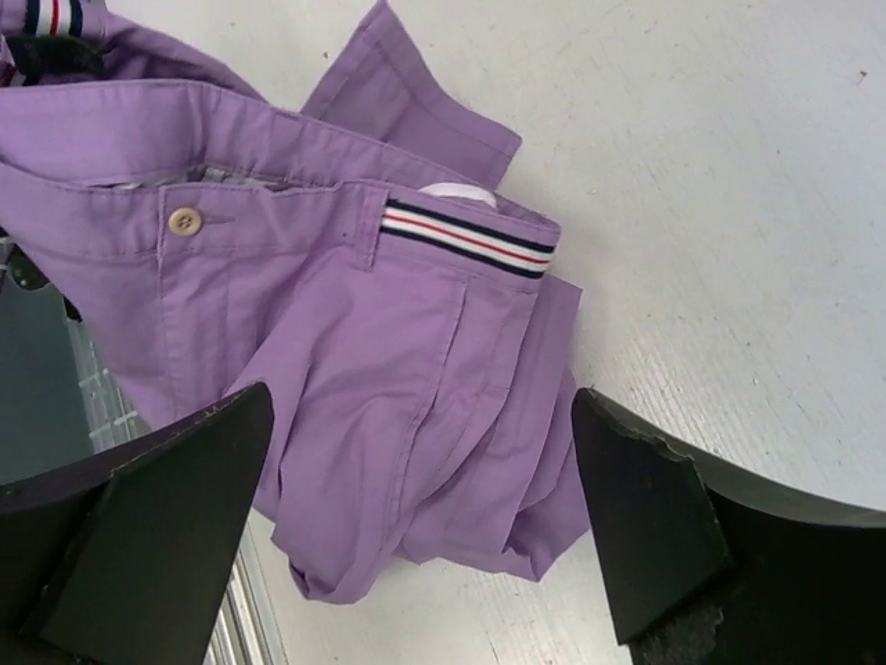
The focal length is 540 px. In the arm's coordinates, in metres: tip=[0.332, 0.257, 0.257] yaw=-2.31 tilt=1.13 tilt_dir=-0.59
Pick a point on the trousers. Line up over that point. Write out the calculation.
Trousers: at (346, 277)
Spot straight below the gripper: (519, 432)
Offset right in the image ~ -0.092 m
Offset up in the image ~ 0.086 m
Image right, in the arm's axes = (cos(yaw), sin(yaw)) = (cos(-2.31), sin(-2.31)) = (-0.674, -0.739)
Image up, in the arm's axes = (-sin(yaw), cos(yaw)) = (0.739, -0.674)
Move = offset right * image right + offset up * image up = -0.092 * (-0.674, -0.739) + 0.086 * (0.739, -0.674) = (0.126, 0.010) m
Target = tip + move = (0.332, 0.257) + (0.126, 0.010) = (0.458, 0.267) m
Distance to move = sqrt(0.126**2 + 0.010**2) = 0.126 m
Already lined up (within 0.02 m)? 0.126 >= 0.02, so no
